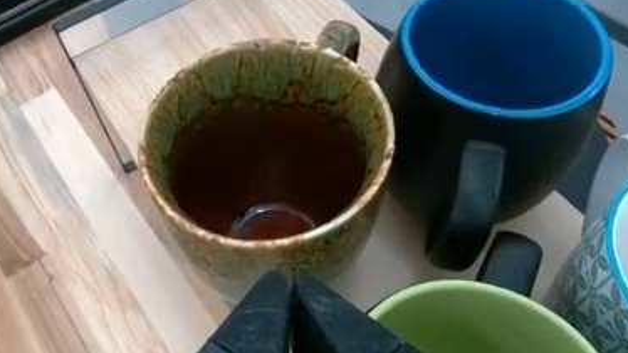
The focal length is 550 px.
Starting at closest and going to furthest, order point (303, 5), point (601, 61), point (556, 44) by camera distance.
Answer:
point (601, 61)
point (556, 44)
point (303, 5)

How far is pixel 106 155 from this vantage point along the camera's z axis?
1.753 ft

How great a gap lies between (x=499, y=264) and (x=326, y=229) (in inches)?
2.82

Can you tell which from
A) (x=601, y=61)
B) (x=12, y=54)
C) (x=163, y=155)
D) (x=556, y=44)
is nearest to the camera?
(x=163, y=155)

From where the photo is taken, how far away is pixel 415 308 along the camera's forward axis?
0.192 m

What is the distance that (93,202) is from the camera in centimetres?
50.3

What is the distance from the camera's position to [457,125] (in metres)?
0.238

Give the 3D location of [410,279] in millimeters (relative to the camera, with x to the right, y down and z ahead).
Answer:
(50, 55, 297)

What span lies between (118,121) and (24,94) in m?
0.299

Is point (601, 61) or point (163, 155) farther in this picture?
point (601, 61)

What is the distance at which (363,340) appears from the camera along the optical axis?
0.074 meters

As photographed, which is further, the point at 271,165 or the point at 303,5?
the point at 303,5

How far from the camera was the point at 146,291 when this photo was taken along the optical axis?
452 millimetres

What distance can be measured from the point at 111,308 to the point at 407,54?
0.334 m

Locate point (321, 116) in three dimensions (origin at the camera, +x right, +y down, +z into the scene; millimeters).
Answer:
(3, -27, 251)

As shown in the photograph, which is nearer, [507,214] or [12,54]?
[507,214]

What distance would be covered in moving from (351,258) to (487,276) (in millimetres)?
52

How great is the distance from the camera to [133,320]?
0.436m

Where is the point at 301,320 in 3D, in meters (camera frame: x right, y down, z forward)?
(-0.002, 0.023, 0.088)

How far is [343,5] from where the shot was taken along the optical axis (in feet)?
1.401

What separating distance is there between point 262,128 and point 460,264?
0.357 ft

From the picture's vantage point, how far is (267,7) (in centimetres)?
42.6

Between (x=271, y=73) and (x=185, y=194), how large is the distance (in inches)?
2.60
